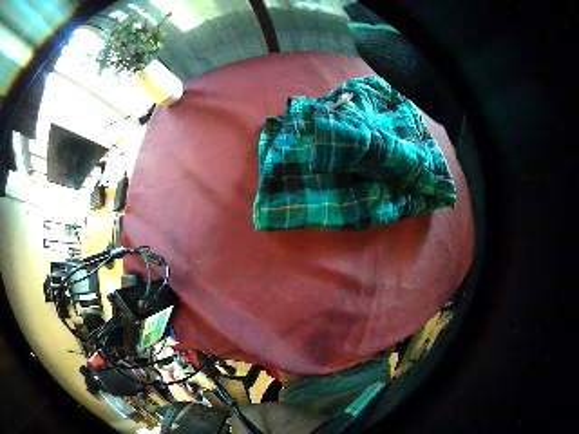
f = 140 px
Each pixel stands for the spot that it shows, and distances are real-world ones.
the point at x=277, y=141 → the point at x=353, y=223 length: 13.2 cm
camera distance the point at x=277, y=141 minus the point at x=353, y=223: 3.0 cm
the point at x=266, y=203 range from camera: 15.0 cm
